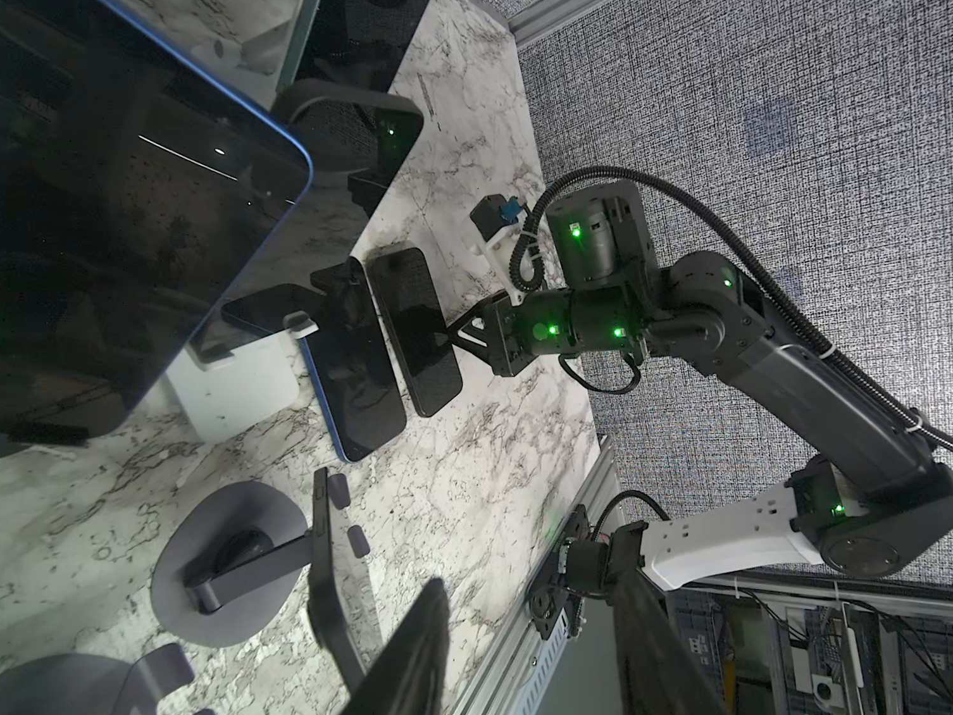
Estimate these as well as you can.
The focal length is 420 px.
- Please estimate the fingertips' distance from the blue-edged phone at column 345, row 354. Use cm. Number only.
= 28.3
